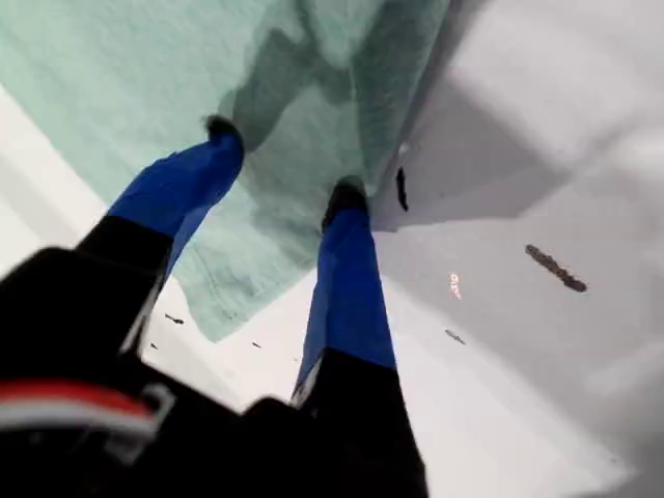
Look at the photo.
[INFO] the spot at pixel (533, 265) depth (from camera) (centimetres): 13
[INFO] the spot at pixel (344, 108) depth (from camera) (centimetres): 13
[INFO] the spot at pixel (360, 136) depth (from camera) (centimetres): 14
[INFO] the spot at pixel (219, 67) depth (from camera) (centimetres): 15
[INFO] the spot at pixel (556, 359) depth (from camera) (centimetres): 15
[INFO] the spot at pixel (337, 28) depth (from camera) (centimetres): 12
